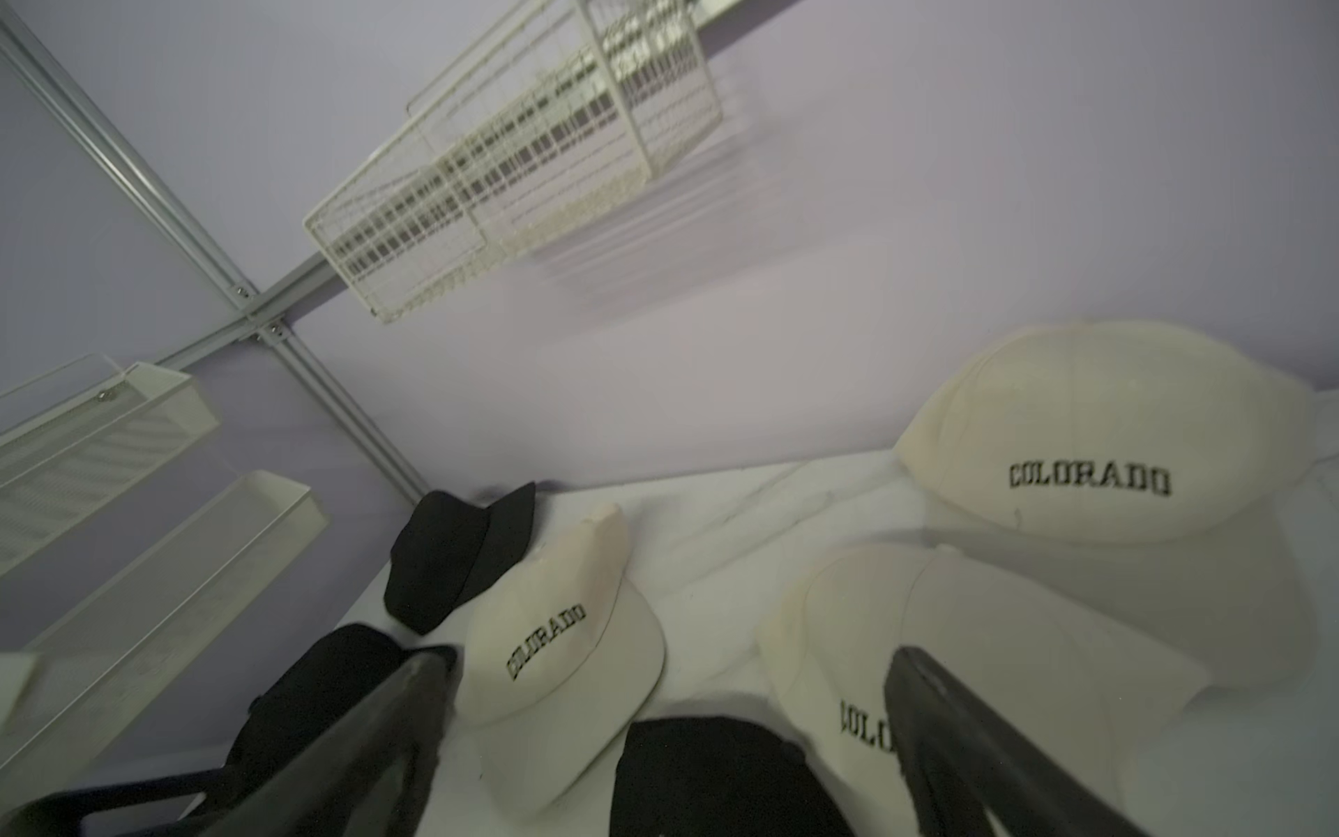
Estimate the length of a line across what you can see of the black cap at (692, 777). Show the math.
Real span ≈ 12.3 cm
Edges: (616, 777), (814, 777)
Apparent span = 814 - 616 = 198 px
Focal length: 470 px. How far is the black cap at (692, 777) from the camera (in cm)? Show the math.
Depth = focal length * real span / apparent span = 470 * 12.3 / 198 = 29.2 cm
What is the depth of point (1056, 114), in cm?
30.4
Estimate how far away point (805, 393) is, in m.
0.488
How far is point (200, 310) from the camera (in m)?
0.658
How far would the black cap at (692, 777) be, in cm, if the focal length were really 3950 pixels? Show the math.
Depth = focal length * real span / apparent span = 3950 * 12.3 / 198 = 245.4 cm
